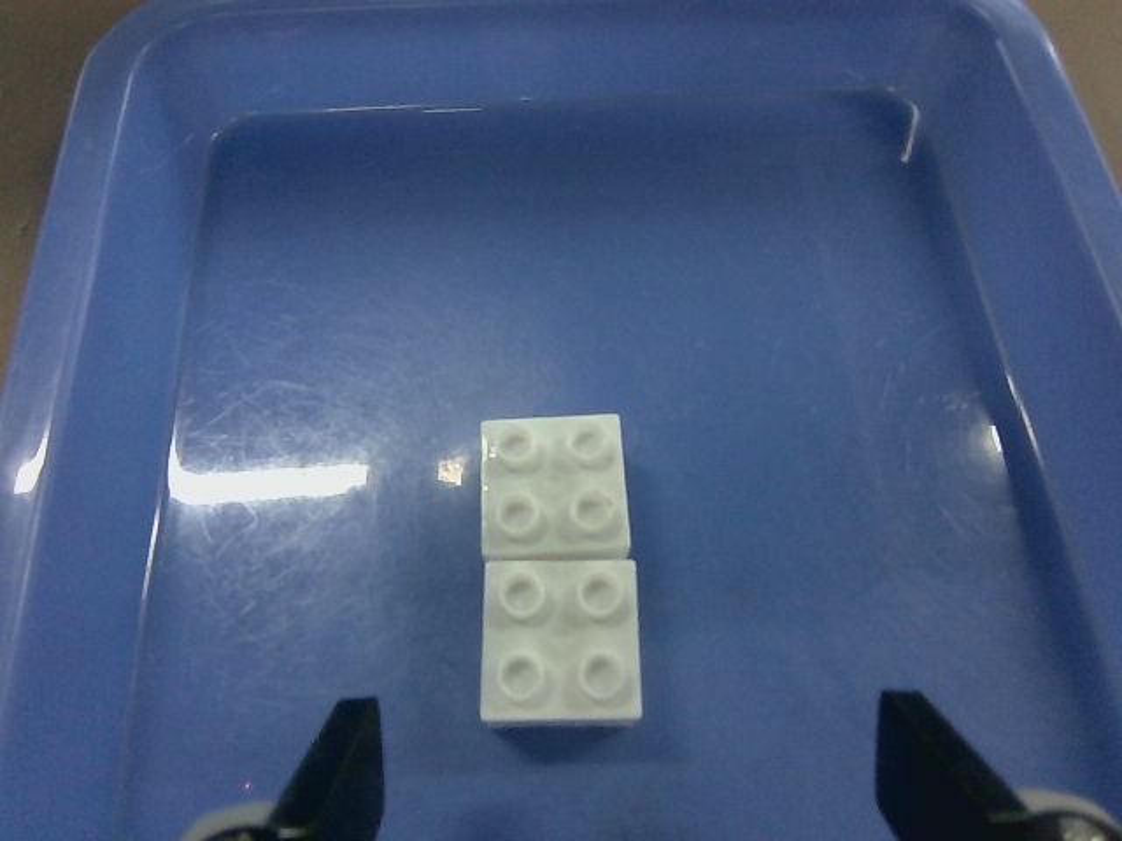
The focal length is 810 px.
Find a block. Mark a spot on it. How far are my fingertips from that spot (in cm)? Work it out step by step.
Where the fingertips would meet: pixel (626, 719), depth ≈ 16.0 cm
Block: pixel (558, 617), depth ≈ 16.9 cm
Ahead = object depth − fingertip depth = 16.9 − 16.0 = 0.9 cm
Right of the fingertips ≈ -1.4 cm
Down from the fingertips ≈ -1.8 cm
Total distance = √(ahead² + right² + down²) = √(0.9² + (-1.4)² + (-1.8)²) = 2.5 cm
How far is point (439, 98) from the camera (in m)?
0.251
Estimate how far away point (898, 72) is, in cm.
25.0
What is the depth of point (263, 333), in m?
0.219
